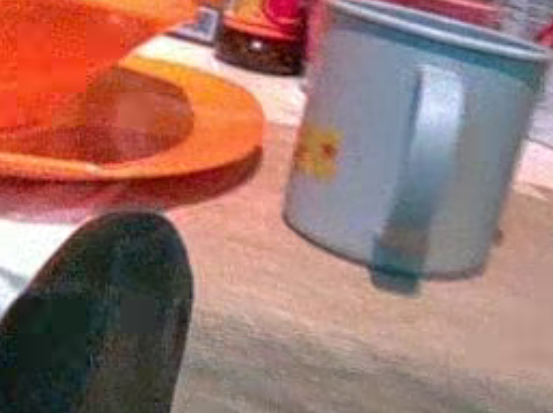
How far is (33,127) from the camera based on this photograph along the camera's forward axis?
1.021ft

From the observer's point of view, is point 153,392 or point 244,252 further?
point 244,252

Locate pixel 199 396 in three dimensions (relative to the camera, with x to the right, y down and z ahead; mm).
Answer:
(-20, 51, 239)

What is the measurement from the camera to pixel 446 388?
9.17 inches

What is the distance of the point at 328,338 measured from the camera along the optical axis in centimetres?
23.6

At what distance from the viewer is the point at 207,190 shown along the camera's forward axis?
316 mm

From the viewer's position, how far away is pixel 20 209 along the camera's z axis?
0.261 m

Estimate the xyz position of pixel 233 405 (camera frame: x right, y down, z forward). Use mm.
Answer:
(-11, 54, 239)

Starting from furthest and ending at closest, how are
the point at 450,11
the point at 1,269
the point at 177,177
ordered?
the point at 450,11
the point at 177,177
the point at 1,269

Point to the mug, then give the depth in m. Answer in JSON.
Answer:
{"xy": [405, 132], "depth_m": 0.264}

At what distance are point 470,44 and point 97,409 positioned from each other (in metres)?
0.209

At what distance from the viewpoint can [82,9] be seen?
260 mm

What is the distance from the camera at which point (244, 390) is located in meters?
0.238

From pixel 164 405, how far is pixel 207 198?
0.710 ft

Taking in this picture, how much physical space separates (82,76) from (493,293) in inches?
6.07

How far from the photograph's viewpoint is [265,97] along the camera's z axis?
1.699 ft

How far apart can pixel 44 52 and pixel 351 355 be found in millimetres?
131

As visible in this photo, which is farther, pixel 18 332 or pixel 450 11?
pixel 450 11
